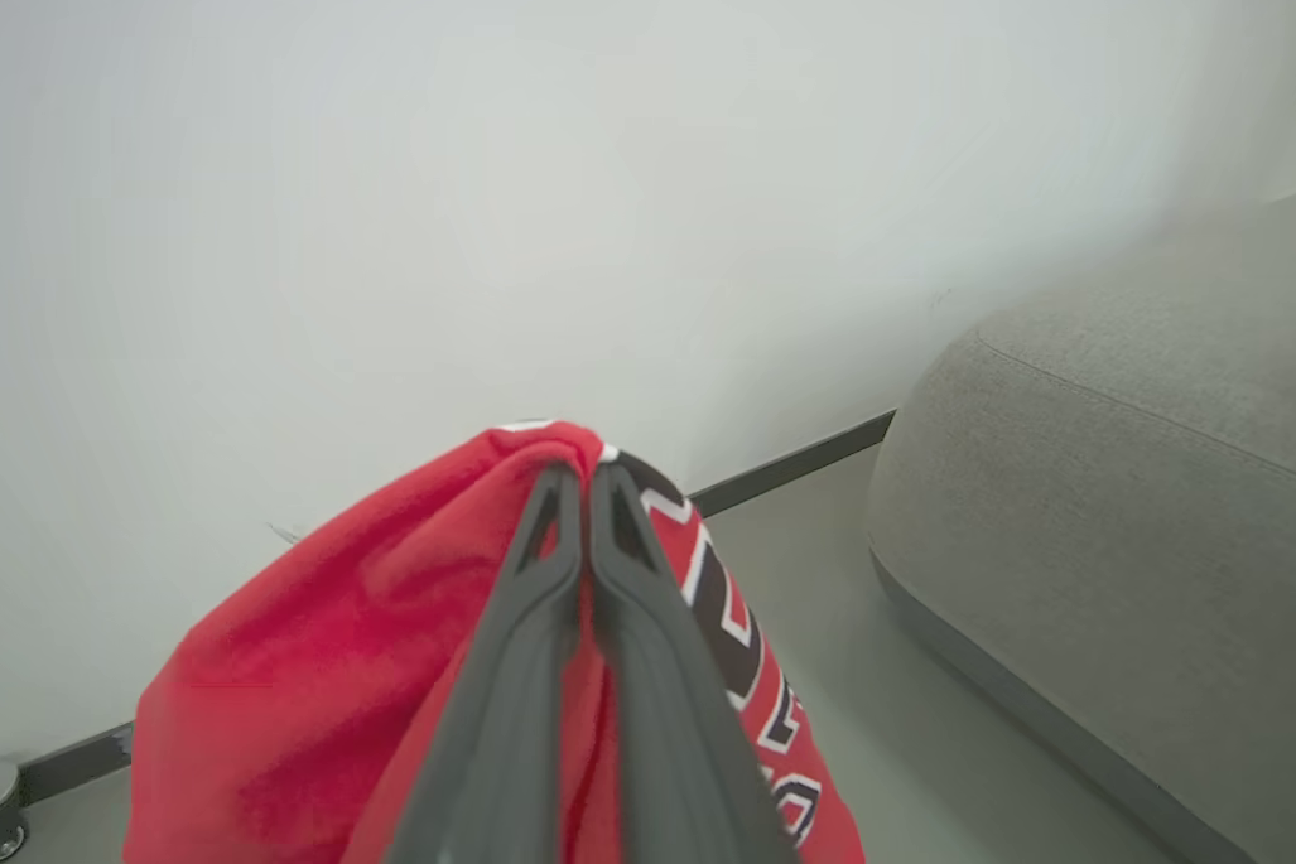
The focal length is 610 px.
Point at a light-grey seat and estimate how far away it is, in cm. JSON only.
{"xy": [1136, 512], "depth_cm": 37.0}
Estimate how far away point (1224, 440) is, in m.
0.339
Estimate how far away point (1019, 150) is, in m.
0.746
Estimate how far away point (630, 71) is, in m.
0.503
